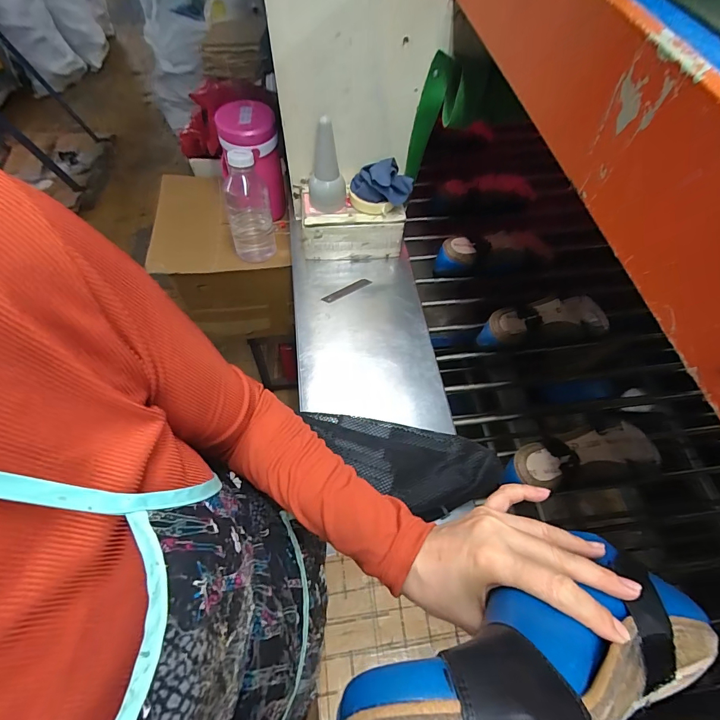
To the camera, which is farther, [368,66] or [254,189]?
[254,189]

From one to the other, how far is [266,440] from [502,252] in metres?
0.666

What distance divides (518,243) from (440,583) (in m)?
0.716

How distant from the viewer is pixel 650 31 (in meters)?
0.233

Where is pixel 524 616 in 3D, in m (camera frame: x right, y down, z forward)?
(0.093, 0.144, 0.212)

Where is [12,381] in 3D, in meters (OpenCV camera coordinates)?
(-0.128, 0.008, 0.139)

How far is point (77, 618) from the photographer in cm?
15.3

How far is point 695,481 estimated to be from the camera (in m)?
0.622

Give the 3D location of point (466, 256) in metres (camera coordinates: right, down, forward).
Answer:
(0.219, -0.213, 0.773)

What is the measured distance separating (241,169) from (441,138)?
1.908 feet

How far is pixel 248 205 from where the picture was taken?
0.810 meters

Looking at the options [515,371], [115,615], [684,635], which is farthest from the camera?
[515,371]

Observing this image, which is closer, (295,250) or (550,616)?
(550,616)

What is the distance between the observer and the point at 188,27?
5.585 ft

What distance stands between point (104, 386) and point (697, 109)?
337mm

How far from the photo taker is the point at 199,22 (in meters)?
1.711

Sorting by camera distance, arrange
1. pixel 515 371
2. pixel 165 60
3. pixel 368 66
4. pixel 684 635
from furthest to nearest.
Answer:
pixel 165 60
pixel 515 371
pixel 368 66
pixel 684 635

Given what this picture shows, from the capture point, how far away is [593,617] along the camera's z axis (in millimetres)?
202

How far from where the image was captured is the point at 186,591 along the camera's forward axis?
0.160 metres

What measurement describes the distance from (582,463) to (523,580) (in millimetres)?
411

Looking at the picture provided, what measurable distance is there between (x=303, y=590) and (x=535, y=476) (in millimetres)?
356

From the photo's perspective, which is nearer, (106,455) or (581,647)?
(106,455)

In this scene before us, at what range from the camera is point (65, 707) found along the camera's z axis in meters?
0.148
